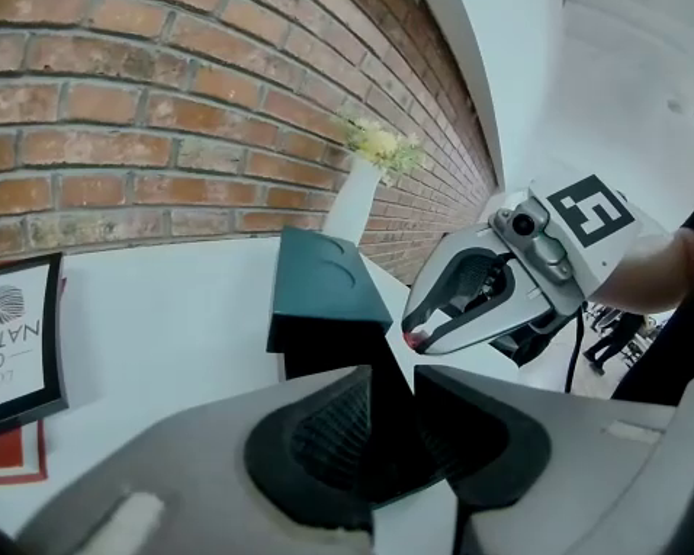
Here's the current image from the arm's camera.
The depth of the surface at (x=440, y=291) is 15.9 cm.
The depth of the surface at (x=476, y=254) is 15.5 cm.
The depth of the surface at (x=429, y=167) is 83.4 cm.
